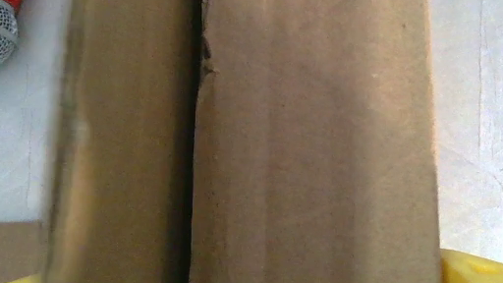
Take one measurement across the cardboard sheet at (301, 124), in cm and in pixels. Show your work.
Physical size ~ 4.8 cm
Opposite edges: (197, 124), (431, 124)
Size in pixels = 431 - 197 = 234 px
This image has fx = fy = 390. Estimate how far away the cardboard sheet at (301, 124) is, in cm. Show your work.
Depth = focal length * physical size / size in pixels = 390 * 4.8 / 234 = 8.0 cm
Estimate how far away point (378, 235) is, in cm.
7.4
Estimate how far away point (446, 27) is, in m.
0.240
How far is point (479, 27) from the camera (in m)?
0.238
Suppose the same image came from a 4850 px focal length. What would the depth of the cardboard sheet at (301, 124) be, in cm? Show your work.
Depth = focal length * physical size / size in pixels = 4850 * 4.8 / 234 = 99.5 cm
